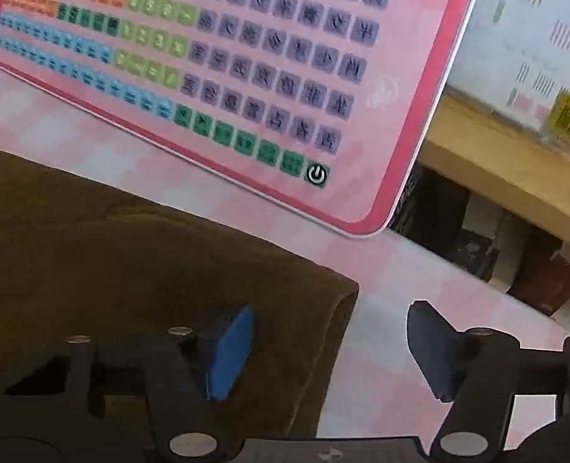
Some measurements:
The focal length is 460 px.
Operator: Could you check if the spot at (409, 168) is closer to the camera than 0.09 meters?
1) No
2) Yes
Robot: 1)
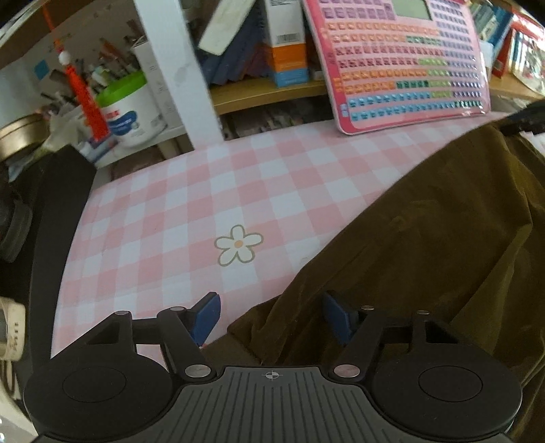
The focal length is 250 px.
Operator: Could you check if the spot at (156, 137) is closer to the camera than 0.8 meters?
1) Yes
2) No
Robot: 1)
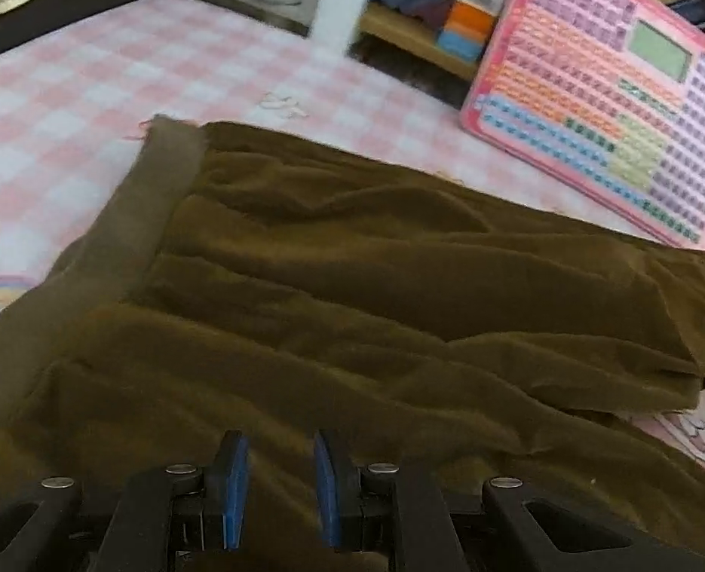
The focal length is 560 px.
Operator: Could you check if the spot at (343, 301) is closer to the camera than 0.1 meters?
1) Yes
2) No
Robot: 2)
